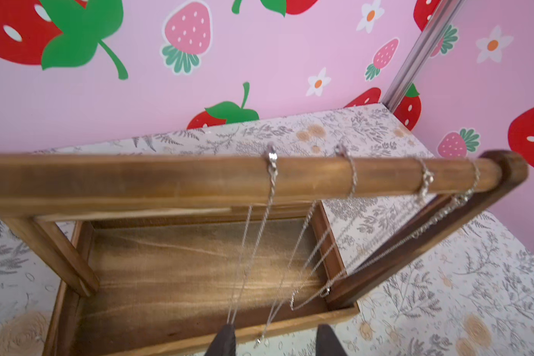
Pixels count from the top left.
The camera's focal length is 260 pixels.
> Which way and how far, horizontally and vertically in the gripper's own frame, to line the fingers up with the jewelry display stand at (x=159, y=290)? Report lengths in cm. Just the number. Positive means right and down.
[-13.5, 13.6]
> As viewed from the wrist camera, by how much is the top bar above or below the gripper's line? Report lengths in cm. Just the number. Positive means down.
-5.8
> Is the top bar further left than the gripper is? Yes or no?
Yes.
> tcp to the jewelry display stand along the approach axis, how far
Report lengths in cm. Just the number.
14.3
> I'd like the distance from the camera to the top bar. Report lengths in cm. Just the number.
6.9
